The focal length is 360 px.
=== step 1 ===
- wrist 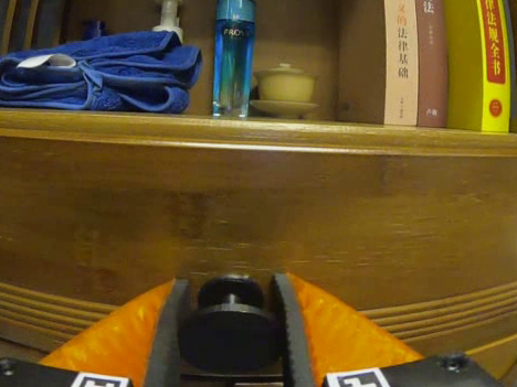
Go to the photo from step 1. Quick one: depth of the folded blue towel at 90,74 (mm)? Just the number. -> 236
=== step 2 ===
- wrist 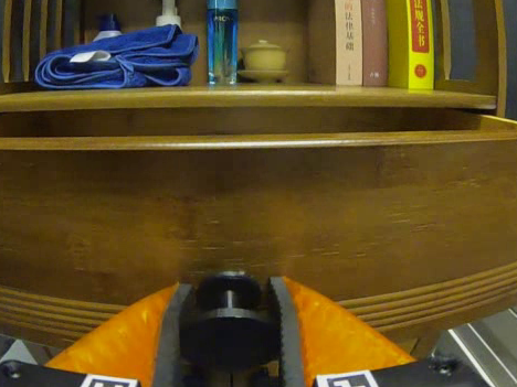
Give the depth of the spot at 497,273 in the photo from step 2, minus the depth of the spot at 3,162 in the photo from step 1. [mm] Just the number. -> 52
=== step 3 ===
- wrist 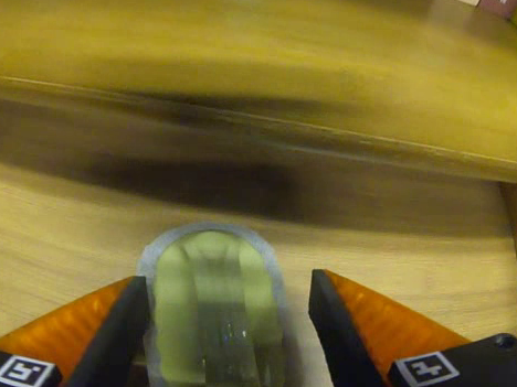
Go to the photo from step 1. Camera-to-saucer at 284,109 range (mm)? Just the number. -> 447
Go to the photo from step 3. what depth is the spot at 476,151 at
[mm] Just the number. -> 116
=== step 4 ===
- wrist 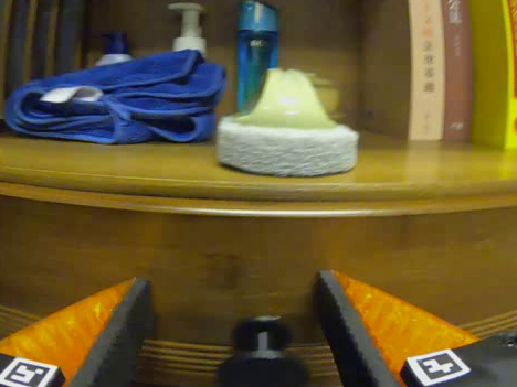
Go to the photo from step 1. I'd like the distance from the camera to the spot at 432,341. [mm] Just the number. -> 175
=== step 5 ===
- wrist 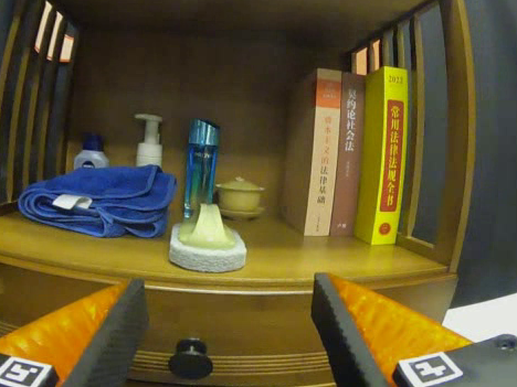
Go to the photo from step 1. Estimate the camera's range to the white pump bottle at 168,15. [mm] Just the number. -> 430
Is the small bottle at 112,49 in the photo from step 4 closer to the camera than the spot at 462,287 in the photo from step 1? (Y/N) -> N.
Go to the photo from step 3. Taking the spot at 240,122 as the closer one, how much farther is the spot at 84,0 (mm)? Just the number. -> 28
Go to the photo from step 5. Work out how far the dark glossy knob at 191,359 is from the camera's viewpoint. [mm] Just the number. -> 300
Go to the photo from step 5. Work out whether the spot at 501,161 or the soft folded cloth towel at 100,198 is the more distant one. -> spot at 501,161
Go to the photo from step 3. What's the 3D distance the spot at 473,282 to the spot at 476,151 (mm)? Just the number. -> 162
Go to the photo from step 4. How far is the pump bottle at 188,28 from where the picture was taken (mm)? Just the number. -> 440
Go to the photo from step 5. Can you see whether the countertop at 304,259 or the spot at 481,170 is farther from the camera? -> spot at 481,170
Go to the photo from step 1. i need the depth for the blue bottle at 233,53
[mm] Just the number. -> 436
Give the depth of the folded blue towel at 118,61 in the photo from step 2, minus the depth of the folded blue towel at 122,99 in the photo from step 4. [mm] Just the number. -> 100
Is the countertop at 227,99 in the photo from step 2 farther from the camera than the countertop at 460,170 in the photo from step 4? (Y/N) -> Y.
